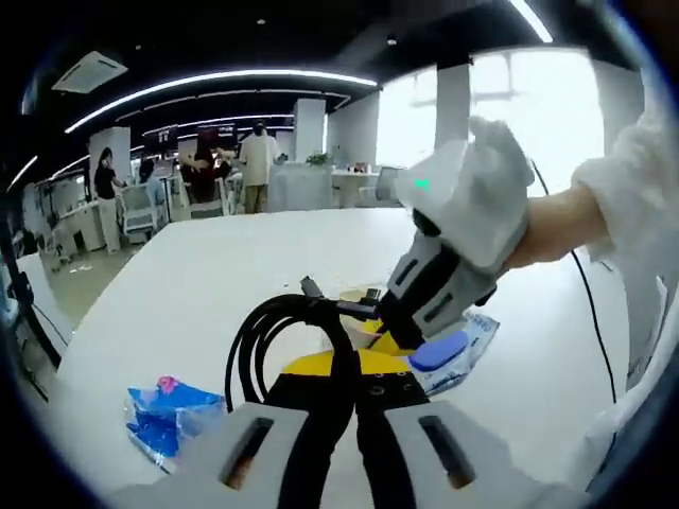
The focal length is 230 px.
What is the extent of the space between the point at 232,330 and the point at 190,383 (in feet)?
0.369

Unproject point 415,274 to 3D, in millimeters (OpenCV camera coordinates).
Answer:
(55, 18, 173)

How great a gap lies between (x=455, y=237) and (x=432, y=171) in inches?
1.47

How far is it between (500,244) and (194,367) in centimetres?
33.8

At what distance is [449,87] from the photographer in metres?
2.276

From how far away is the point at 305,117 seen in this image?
490.4 centimetres

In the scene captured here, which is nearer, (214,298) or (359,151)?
(214,298)

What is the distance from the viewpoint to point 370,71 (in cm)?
331.7

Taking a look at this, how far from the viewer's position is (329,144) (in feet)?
20.596

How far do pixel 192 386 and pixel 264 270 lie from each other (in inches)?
11.79

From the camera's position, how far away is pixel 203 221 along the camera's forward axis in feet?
2.543

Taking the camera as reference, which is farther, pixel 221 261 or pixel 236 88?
pixel 236 88

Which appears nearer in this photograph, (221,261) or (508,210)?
(508,210)

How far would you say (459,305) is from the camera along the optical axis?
0.135m

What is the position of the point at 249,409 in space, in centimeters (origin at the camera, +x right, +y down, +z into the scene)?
(-3.1, 5.1, 5.4)

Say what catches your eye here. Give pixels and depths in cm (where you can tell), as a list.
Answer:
- blue packet (170,414)
- coiled black cable (255,329)
- white table (212,265): 45.5 cm

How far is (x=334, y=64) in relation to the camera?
3093 mm

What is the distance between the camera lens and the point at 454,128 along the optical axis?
2.421 metres
